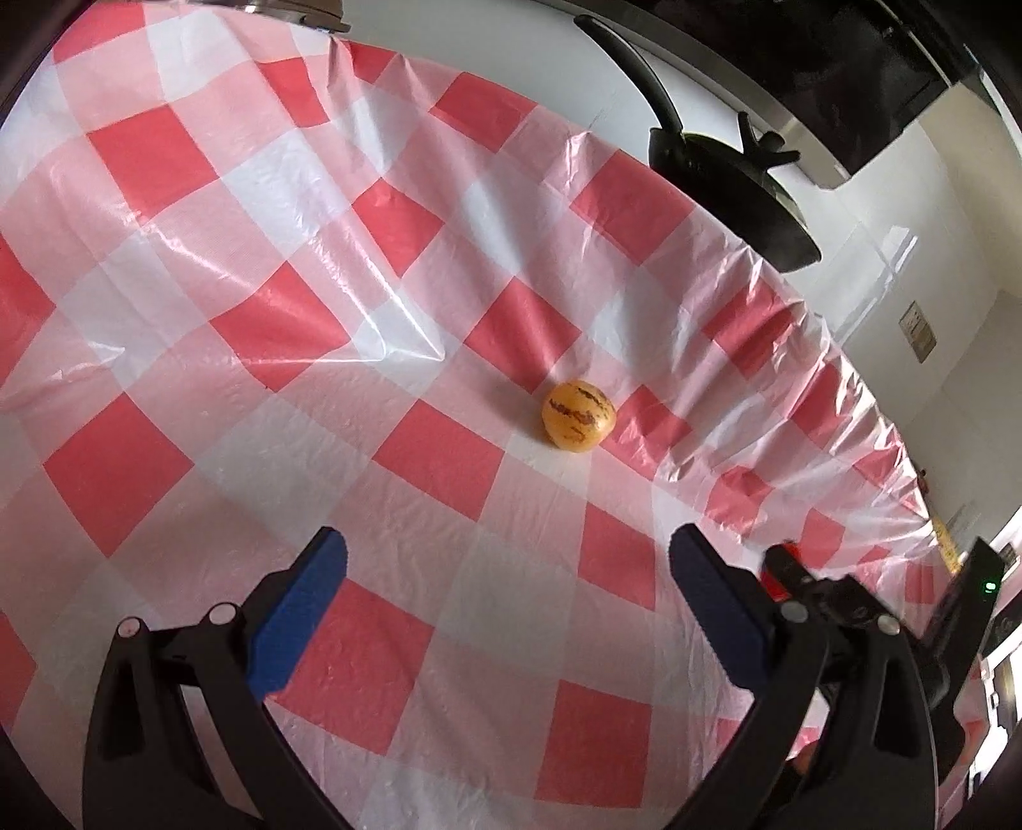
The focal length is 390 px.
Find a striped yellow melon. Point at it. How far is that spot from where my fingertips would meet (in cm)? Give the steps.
Where the fingertips would meet: at (509, 522), depth ≈ 13.1 cm
Striped yellow melon: at (580, 416), depth ≈ 22.9 cm
Ahead = object depth - fingertip depth = 22.9 - 13.1 = 9.8 cm
Right of the fingertips ≈ 4.2 cm
Down from the fingertips ≈ -3.7 cm
Straight-line distance = sqrt(ahead^2 + right^2 + down^2) = sqrt(9.8^2 + 4.2^2 + (-3.7)^2) = 11.3 cm
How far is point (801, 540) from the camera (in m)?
0.283
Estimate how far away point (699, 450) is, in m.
0.274
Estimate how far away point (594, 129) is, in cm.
63.4
